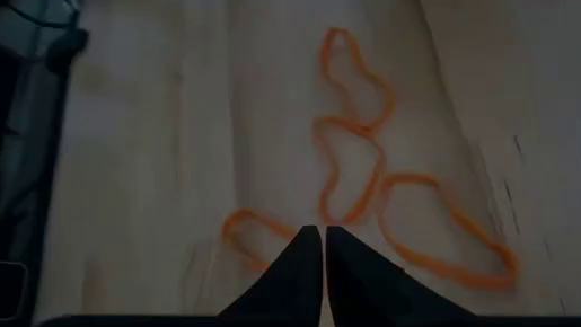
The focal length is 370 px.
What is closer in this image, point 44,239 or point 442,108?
point 442,108

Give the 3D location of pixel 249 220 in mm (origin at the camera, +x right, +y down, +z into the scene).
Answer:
(-25, 35, 225)

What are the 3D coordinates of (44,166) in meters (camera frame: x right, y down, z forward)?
(-0.235, 0.003, 0.348)

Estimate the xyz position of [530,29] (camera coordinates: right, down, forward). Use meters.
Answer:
(0.124, -0.069, 0.191)

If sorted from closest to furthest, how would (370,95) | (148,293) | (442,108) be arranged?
(442,108) → (370,95) → (148,293)

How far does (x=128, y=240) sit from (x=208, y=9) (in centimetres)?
20.1

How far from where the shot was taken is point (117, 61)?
35.3cm

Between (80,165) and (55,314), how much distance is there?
0.124 meters

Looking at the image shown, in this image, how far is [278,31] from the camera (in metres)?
0.271

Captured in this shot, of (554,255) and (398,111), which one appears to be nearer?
(554,255)

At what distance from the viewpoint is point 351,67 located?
232 millimetres

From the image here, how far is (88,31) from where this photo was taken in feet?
1.309

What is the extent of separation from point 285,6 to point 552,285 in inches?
9.36

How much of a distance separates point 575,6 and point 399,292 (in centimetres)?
19.9

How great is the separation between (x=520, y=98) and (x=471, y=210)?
6.1 centimetres

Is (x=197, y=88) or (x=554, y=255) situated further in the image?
(x=197, y=88)

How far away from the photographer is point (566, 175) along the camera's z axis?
0.161 meters

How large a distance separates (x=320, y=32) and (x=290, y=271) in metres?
0.211

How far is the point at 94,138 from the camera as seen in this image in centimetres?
32.8

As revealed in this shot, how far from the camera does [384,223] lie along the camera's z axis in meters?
0.189

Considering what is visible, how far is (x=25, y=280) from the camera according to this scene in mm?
287

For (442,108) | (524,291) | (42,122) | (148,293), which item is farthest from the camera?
(42,122)

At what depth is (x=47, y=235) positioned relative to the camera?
311mm
